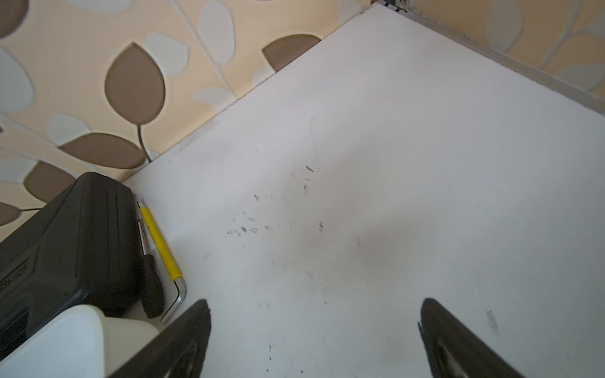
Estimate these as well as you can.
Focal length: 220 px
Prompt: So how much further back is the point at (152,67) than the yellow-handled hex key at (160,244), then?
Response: roughly 1.8 inches

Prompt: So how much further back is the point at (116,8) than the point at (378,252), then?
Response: roughly 3.5 inches

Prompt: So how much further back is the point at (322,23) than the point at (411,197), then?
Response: roughly 7.0 inches

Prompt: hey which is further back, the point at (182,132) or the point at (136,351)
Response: the point at (182,132)

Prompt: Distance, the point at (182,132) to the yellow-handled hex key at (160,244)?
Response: roughly 8.0 inches

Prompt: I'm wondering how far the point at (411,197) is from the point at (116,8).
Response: roughly 15.5 inches

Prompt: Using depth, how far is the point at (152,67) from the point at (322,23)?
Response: roughly 10.7 inches

